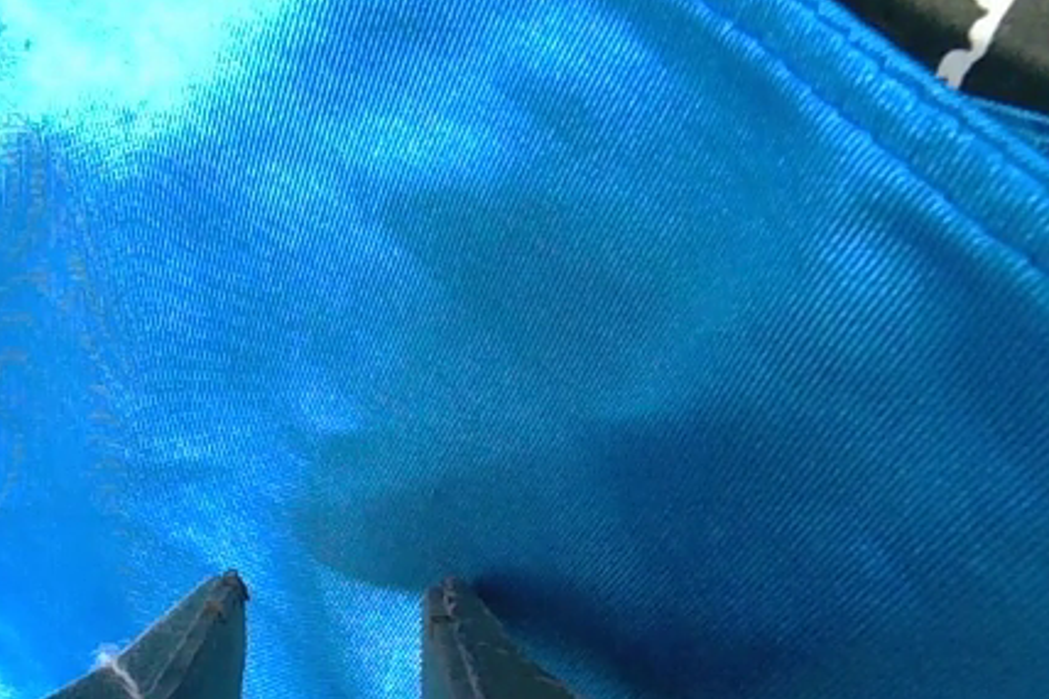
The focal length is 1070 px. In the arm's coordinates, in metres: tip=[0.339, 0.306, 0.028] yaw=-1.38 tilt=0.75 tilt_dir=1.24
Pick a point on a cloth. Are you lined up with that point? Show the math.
Cloth: pixel (420, 241)
Going straight down, the gripper lands at: (366, 571)
Gap right in the image ~ 0.010 m
Gap up in the image ~ 0.052 m
Image right, in the arm's axes = (cos(yaw), sin(yaw)) = (cos(-1.38), sin(-1.38)) = (0.190, -0.982)
Image up, in the arm's axes = (-sin(yaw), cos(yaw)) = (0.982, 0.190)
Move = gap right * image right + gap up * image up = 0.010 * (0.190, -0.982) + 0.052 * (0.982, 0.190) = (0.053, 0.000) m
Target = tip + move = (0.339, 0.306) + (0.053, 0.000) = (0.392, 0.306) m
Length of the move = sqrt(0.053**2 + 0.000**2) = 0.053 m
Lined up (within 0.02 m)? 0.053 >= 0.02, so no
